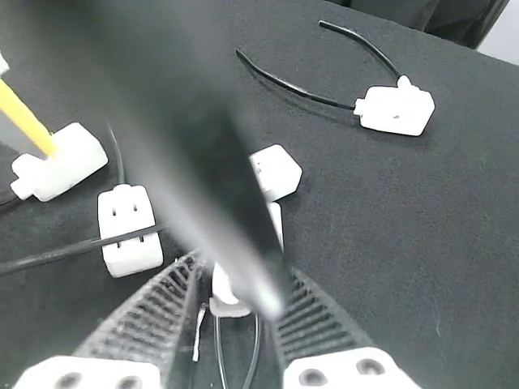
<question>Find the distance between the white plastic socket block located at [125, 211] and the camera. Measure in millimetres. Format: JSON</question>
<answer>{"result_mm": 203}</answer>
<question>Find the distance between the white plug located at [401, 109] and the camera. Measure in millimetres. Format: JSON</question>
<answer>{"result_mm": 274}</answer>
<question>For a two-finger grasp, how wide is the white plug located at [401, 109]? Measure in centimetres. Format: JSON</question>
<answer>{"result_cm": 5.2}</answer>
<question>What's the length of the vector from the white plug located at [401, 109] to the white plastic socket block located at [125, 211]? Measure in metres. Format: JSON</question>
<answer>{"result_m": 0.206}</answer>
